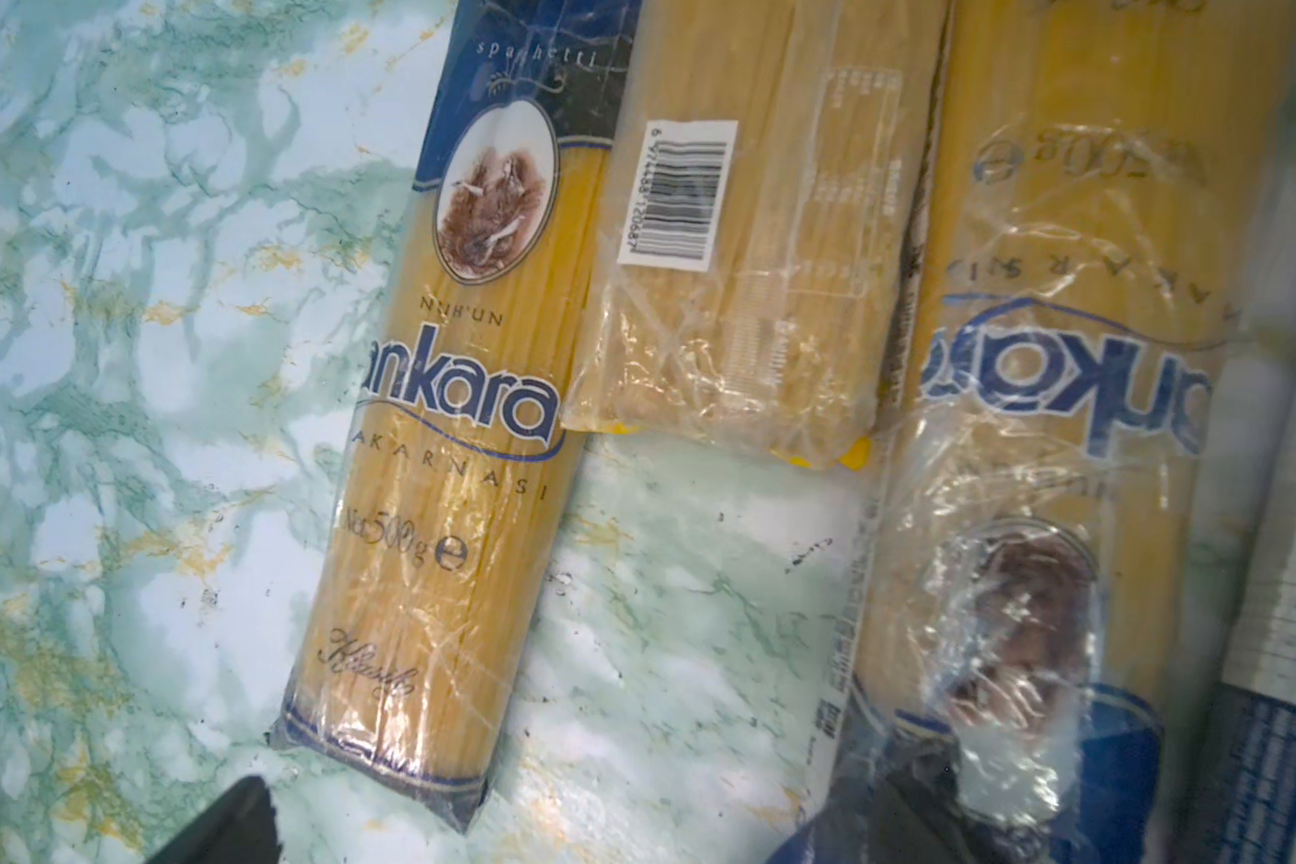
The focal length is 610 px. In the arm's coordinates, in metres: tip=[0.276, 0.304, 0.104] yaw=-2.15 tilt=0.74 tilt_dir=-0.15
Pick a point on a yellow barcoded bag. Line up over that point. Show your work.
Yellow barcoded bag: pixel (757, 197)
Where the gripper would land: (675, 699)
Error right in the image ≈ 0.032 m
Error up in the image ≈ 0.119 m
Image right, in the arm's axes = (cos(yaw), sin(yaw)) = (cos(-2.15), sin(-2.15)) = (-0.547, -0.837)
Image up, in the arm's axes = (-sin(yaw), cos(yaw)) = (0.837, -0.547)
Move = error right · image right + error up · image up = 0.032 · (-0.547, -0.837) + 0.119 · (0.837, -0.547) = (0.082, -0.092) m
Goal = tip + move = (0.276, 0.304) + (0.082, -0.092) = (0.358, 0.212) m
Length of the move = √(0.082² + (-0.092)²) = 0.123 m
Lined up already (within 0.02 m)? 0.123 ≥ 0.02, so no
